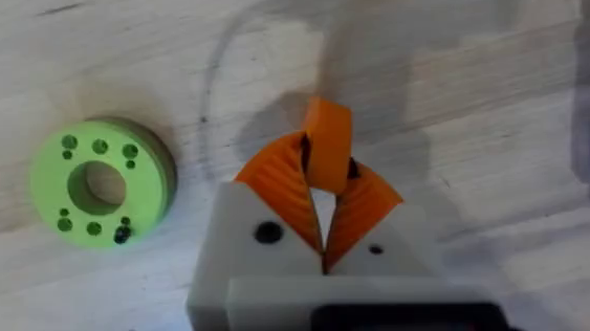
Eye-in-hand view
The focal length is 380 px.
Would you mind estimating how wide the green disc is in millimetres?
=> 90
